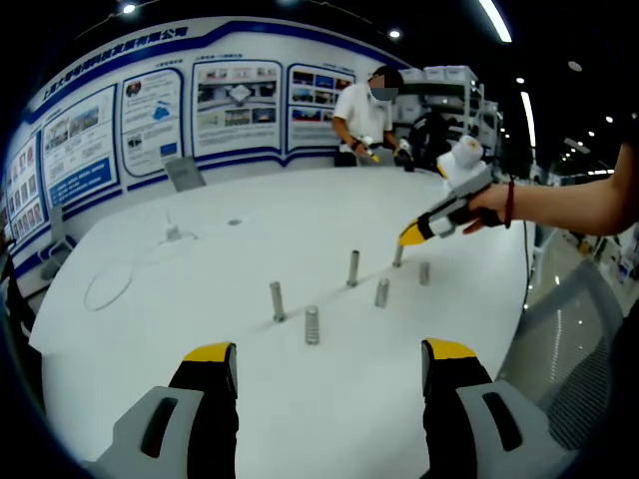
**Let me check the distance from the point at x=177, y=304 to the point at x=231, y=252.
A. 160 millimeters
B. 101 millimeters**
A. 160 millimeters

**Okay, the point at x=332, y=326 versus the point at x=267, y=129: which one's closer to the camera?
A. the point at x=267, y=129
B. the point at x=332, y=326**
B. the point at x=332, y=326

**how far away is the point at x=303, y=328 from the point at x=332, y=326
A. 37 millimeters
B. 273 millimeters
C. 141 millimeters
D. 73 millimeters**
A. 37 millimeters

